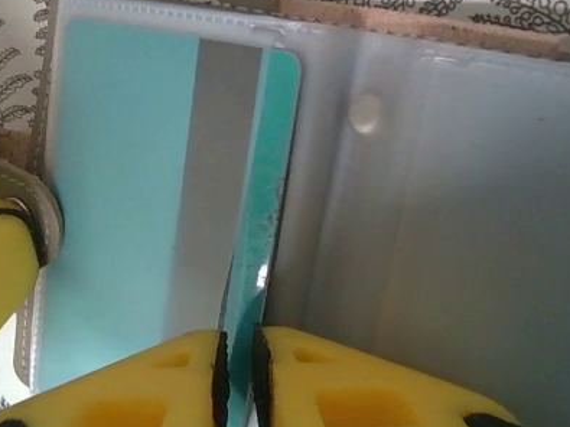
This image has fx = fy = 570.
Was the camera aimed too far left to have the teal card at (117, 183) centred?
A) no B) yes
=> A)
If you read the photo like a line of Hebrew text, does the teal card at (117, 183) come before or after the middle?
A) before B) after
=> B)
